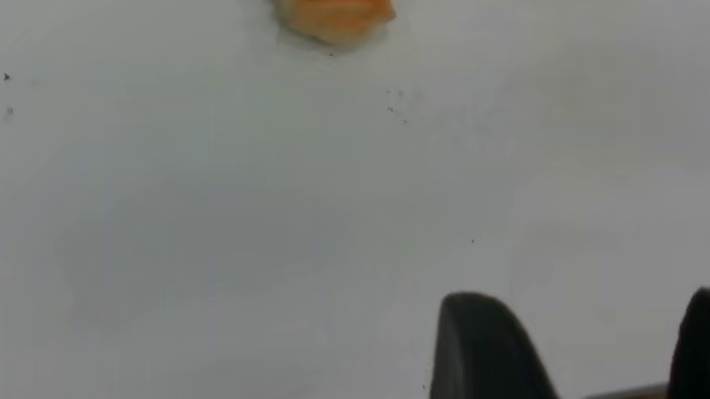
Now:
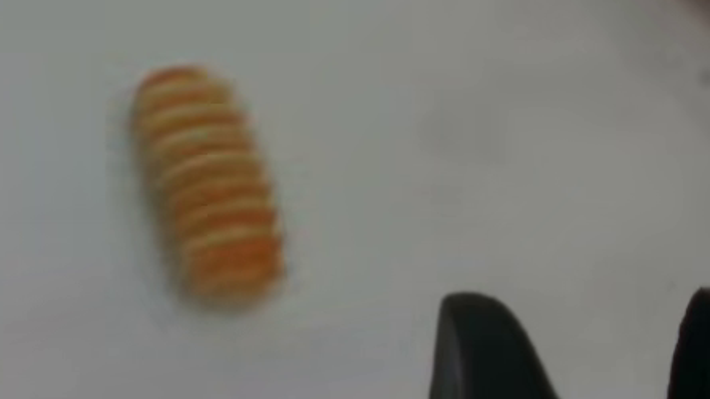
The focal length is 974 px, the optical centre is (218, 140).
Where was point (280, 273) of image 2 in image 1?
[388, 14]
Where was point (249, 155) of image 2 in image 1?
out of view
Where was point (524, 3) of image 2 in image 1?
out of view
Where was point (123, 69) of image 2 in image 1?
out of view
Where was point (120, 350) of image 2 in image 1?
[215, 80]
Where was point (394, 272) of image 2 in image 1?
[502, 32]
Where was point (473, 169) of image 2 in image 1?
out of view
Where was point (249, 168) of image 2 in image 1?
out of view
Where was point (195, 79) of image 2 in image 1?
out of view
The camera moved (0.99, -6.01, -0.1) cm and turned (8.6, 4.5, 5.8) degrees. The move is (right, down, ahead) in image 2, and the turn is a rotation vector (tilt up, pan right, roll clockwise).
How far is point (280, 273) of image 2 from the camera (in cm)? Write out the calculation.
Same point in image 1: (388, 14)
Lens distortion: small
Without the rotation = (388, 14) rotated by (-8.6, -4.5, -5.8) degrees = (303, 149)
Parallax in y = 149 − 273 = -124 px
Pixels from centre = 149 − 140 = 9 px
Depth = (focal length × move down − pixels from centre × move ahead) / parallax = (974 × (-6.01) − 9 × (-0.1)) / (-124) = (-5853.74 − (-0.9)) / (-124) = -5852.84 / (-124) = 47.2 cm
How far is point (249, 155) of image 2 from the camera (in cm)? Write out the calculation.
Same point in image 1: out of view, so can't triangulate
Depth ≈ 49.8 cm
